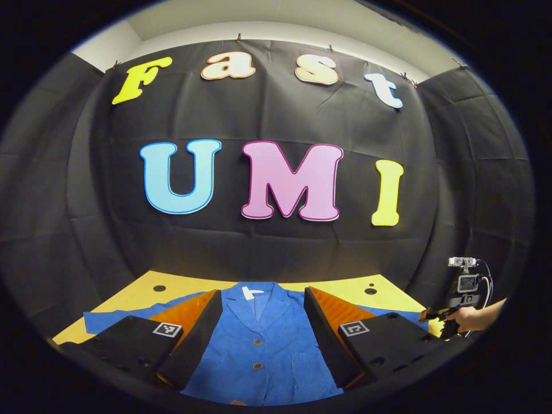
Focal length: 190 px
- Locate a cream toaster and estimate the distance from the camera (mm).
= not visible
- Find the distance between the yellow table at pixel [169, 286] and the camera. (in mm) Number only.
= 575
- Which of these is closer to the viewer: the blue shirt at pixel [261, 351] or the surface at [313, 248]?
= blue shirt at pixel [261, 351]
